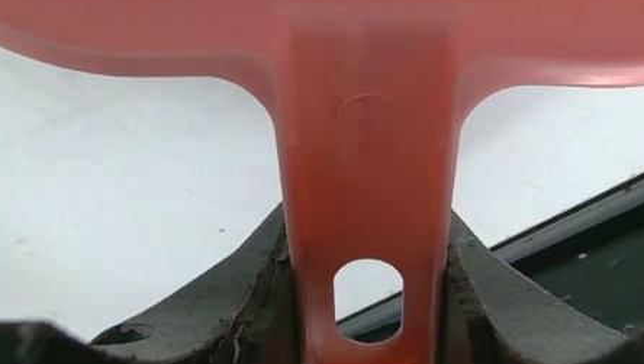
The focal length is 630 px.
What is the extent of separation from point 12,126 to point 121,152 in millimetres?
32

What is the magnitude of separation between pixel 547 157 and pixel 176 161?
11.5 centimetres

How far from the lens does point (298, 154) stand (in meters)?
0.094

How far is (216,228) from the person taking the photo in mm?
243

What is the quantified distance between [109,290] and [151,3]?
24.5 cm

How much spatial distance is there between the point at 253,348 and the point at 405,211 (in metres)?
0.037

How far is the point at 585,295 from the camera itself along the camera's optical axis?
261 mm

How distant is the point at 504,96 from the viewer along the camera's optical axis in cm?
15.9

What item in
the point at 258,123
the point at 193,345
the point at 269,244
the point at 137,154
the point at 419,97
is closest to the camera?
the point at 193,345

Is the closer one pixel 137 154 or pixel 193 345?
pixel 193 345

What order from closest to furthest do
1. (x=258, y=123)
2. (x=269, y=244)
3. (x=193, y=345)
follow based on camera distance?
(x=193, y=345) → (x=269, y=244) → (x=258, y=123)

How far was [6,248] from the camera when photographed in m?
0.281

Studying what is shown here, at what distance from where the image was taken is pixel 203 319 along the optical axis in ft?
0.264

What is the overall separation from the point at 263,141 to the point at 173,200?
0.055 metres

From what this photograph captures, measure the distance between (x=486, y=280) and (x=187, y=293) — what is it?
0.142ft

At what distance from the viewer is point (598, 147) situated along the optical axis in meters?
0.172

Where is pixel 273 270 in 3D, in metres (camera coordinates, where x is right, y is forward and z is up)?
(-0.007, 0.099, -0.013)

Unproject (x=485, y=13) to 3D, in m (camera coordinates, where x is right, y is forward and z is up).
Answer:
(0.025, 0.093, 0.026)

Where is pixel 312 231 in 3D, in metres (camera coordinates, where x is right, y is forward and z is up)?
(-0.001, 0.102, -0.008)

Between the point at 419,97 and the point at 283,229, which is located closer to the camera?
the point at 419,97

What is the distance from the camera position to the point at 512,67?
3.57 inches

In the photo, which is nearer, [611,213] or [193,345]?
[193,345]

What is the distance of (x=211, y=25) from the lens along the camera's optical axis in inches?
3.61
